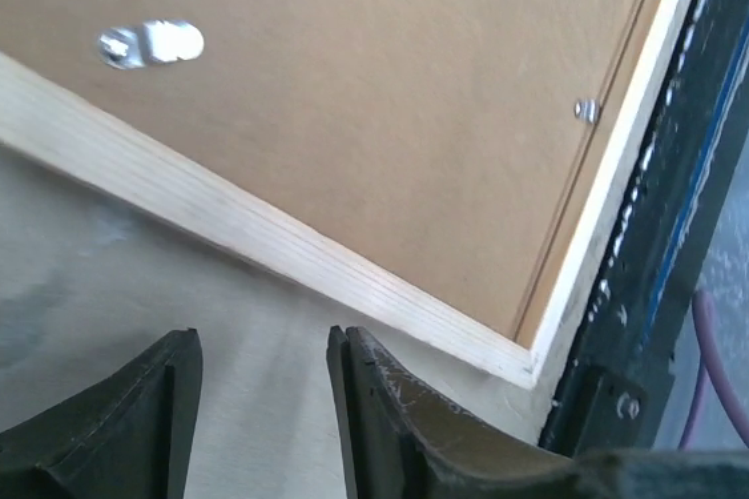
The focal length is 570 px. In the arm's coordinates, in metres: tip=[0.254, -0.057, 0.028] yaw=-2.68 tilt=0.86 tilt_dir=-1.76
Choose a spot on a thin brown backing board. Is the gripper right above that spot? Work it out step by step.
Thin brown backing board: pixel (410, 40)
Spot straight below the gripper: (235, 324)
Offset right in the picture ≈ 0.064 m
Offset up in the picture ≈ 0.084 m
Picture right, in the arm's axes = (cos(yaw), sin(yaw)) = (cos(-2.68), sin(-2.68)) = (-0.895, -0.445)
Picture up, in the arm's axes = (-sin(yaw), cos(yaw)) = (0.445, -0.895)
Move = offset right · picture right + offset up · picture up = 0.064 · (-0.895, -0.445) + 0.084 · (0.445, -0.895) = (-0.020, -0.104) m
Target = tip + move = (0.254, -0.057) + (-0.020, -0.104) = (0.234, -0.161) m
Length of the move = √((-0.020)² + (-0.104)²) = 0.106 m
Lined up (within 0.02 m)? 0.106 ≥ 0.02, so no
